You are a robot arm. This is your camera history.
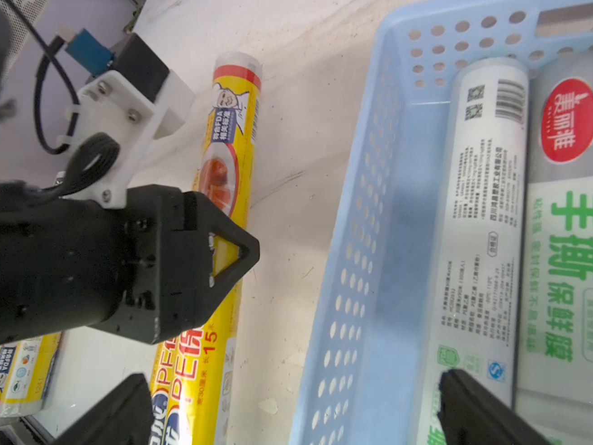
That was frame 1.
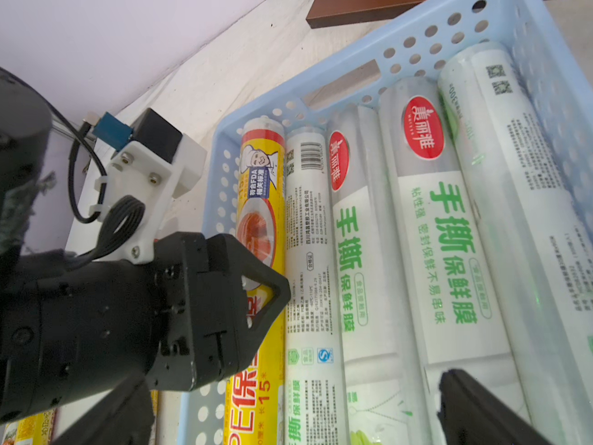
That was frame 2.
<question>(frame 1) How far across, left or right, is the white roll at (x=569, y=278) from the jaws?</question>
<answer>140 mm to the right</answer>
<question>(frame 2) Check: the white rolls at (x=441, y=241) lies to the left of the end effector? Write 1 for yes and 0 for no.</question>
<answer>0</answer>
